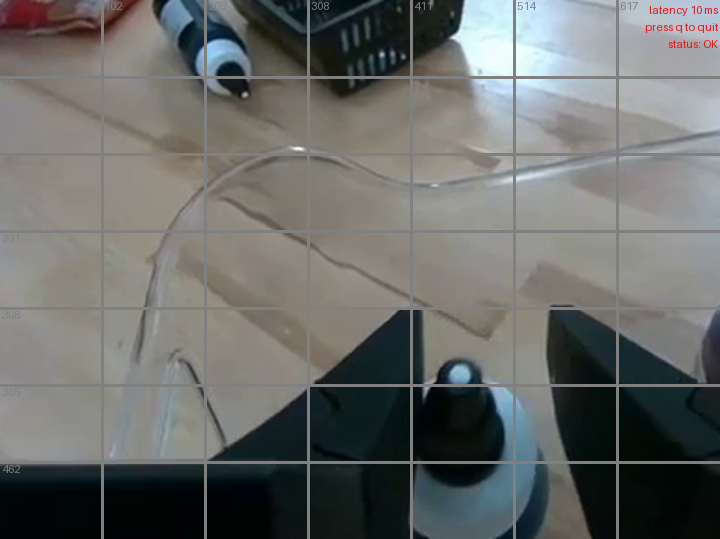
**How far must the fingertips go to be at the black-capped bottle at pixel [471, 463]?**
2.5 cm.

